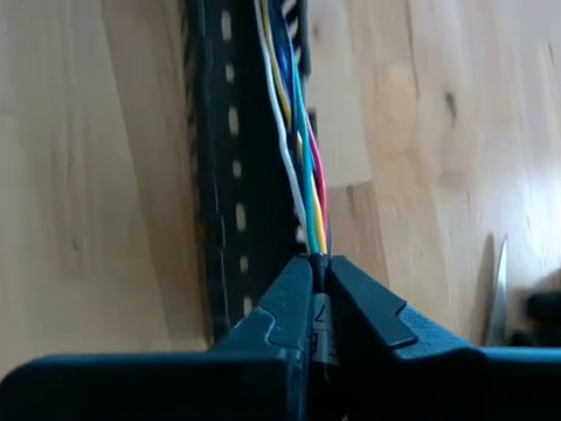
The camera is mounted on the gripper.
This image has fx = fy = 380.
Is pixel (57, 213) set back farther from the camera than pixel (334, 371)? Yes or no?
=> yes
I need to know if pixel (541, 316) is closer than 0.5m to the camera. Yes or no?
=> yes
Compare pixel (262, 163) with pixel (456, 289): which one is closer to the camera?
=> pixel (262, 163)
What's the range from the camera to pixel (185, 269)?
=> 0.194m
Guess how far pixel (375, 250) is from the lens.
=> 0.233m
